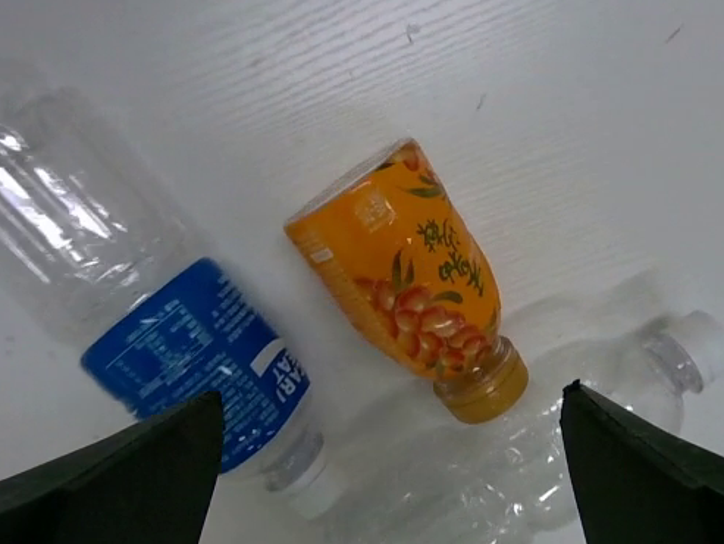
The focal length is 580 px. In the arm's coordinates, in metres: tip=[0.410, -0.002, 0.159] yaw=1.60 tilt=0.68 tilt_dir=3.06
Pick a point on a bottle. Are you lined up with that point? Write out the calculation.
Bottle: at (49, 199)
Going straight down, the gripper lands at: (382, 336)
Error right in the picture ≈ -0.143 m
Error up in the picture ≈ 0.055 m
Picture right, in the arm's axes = (cos(yaw), sin(yaw)) = (cos(1.60), sin(1.60)) = (-0.029, 1.000)
Picture up, in the arm's axes = (-sin(yaw), cos(yaw)) = (-1.000, -0.029)
Move = error right · picture right + error up · picture up = -0.143 · (-0.029, 1.000) + 0.055 · (-1.000, -0.029) = (-0.051, -0.145) m
New position = tip + move = (0.410, -0.002) + (-0.051, -0.145) = (0.359, -0.147) m
Length of the move = √((-0.051)² + (-0.145)²) = 0.154 m
Lined up (within 0.02 m)? 0.154 ≥ 0.02, so no
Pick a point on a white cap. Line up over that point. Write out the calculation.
White cap: at (698, 334)
Going straight down, the gripper lands at: (382, 336)
Error right in the picture ≈ 0.142 m
Error up in the picture ≈ -0.009 m
Picture right, in the arm's axes = (cos(yaw), sin(yaw)) = (cos(1.60), sin(1.60)) = (-0.029, 1.000)
Picture up, in the arm's axes = (-sin(yaw), cos(yaw)) = (-1.000, -0.029)
Move = error right · picture right + error up · picture up = 0.142 · (-0.029, 1.000) + (-0.009) · (-1.000, -0.029) = (0.005, 0.142) m
New position = tip + move = (0.410, -0.002) + (0.005, 0.142) = (0.415, 0.140) m
Length of the move = √(0.005² + 0.142²) = 0.142 m
Lined up before the move (within 0.02 m)? 0.142 ≥ 0.02, so no
